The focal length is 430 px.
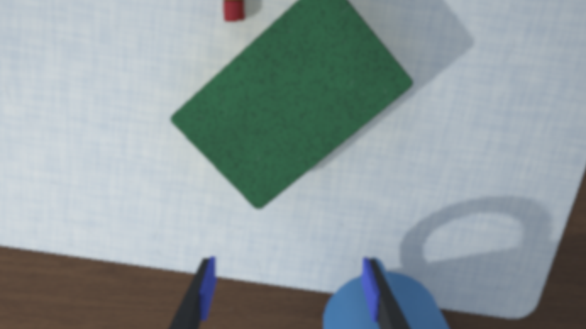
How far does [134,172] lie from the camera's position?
11.11 inches

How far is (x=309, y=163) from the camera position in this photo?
0.243m

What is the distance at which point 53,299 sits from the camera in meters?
0.318

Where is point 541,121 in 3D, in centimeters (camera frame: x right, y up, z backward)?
(15.5, 2.8, -27.0)

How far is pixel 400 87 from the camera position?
0.228m

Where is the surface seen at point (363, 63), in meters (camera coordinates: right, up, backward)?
(0.037, 0.054, -0.224)

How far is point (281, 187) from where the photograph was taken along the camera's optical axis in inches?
9.77

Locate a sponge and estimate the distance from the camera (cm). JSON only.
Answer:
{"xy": [292, 95], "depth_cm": 23.0}

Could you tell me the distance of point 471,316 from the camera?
32.1cm

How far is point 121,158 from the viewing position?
279mm

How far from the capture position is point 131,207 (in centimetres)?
29.1
